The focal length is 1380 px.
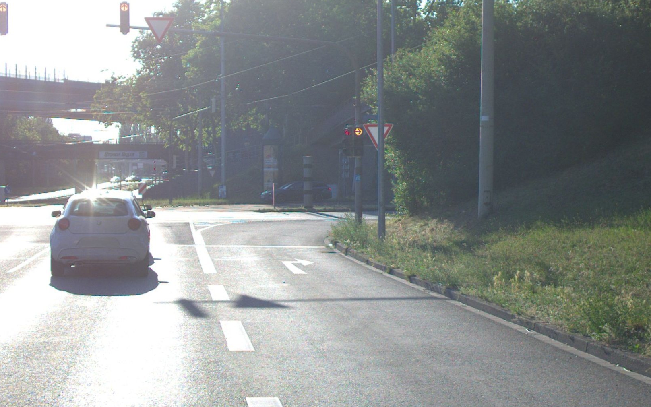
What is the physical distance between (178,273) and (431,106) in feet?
52.1

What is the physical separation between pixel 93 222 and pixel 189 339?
10.1 meters

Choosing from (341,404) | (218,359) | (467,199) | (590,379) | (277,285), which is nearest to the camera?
(341,404)

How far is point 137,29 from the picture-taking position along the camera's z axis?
3724 centimetres

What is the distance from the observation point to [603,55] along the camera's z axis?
3782 centimetres

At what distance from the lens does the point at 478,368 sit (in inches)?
484

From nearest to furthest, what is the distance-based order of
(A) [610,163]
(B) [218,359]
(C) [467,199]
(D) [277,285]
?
(B) [218,359] < (D) [277,285] < (A) [610,163] < (C) [467,199]

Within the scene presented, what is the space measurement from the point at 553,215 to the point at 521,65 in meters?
9.23

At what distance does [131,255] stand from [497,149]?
41.8 feet

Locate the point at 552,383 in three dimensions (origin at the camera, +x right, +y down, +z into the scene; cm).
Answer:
(187, 148, 1139)

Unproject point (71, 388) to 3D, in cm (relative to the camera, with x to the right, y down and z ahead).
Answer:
(-199, 144, 1077)

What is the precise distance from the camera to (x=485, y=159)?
1498 inches

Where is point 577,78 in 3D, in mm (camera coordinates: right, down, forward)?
(6703, -3311, 36859)

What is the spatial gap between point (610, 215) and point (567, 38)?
11.0 meters

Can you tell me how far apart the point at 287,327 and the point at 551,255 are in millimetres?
10470

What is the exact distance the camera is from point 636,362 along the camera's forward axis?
41.4 ft

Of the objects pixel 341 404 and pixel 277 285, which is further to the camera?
pixel 277 285

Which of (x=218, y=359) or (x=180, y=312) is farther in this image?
(x=180, y=312)

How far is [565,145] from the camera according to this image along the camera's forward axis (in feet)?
122

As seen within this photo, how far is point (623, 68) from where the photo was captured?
36.9 meters

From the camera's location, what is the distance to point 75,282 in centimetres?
2207

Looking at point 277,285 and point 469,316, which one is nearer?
point 469,316

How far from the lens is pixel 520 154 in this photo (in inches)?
1495
